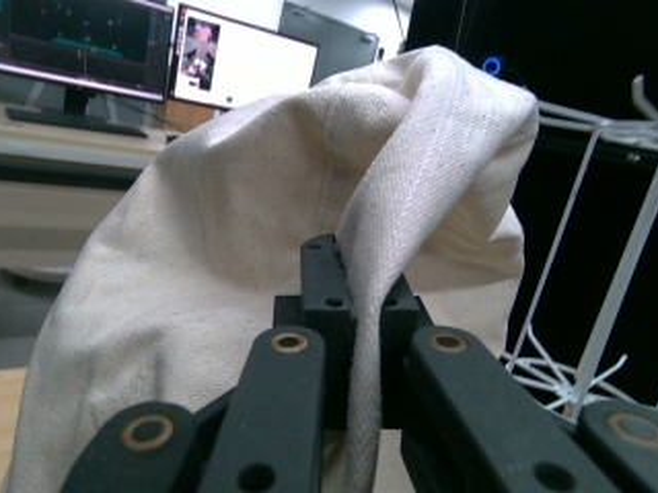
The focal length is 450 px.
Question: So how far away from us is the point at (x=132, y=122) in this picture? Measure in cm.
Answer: 189.9 cm

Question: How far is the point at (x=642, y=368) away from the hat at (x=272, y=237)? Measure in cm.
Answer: 65.4 cm

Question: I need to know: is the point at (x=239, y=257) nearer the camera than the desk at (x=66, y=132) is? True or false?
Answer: True

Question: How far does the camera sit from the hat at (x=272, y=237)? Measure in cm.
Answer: 15.7 cm

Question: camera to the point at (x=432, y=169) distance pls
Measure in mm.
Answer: 97 mm

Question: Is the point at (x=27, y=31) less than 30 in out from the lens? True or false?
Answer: False

